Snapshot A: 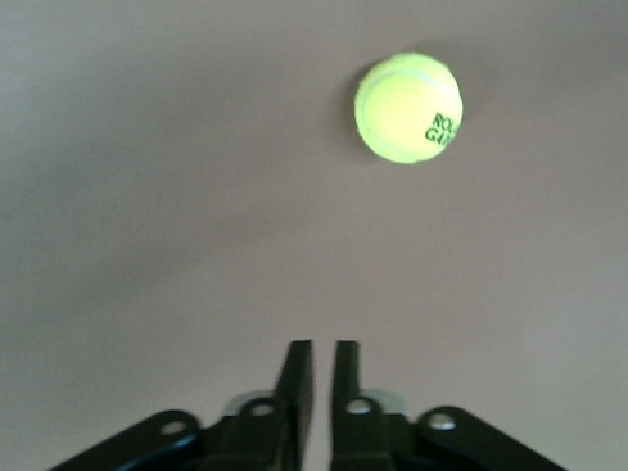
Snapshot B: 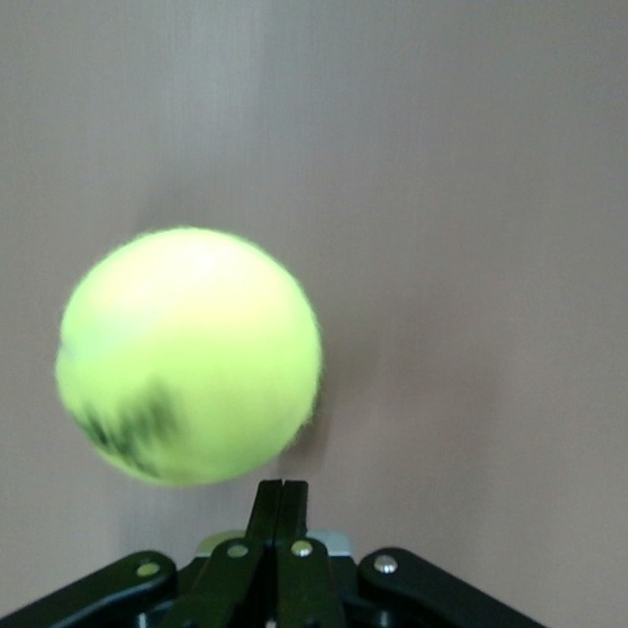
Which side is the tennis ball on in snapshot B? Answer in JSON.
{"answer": "left"}
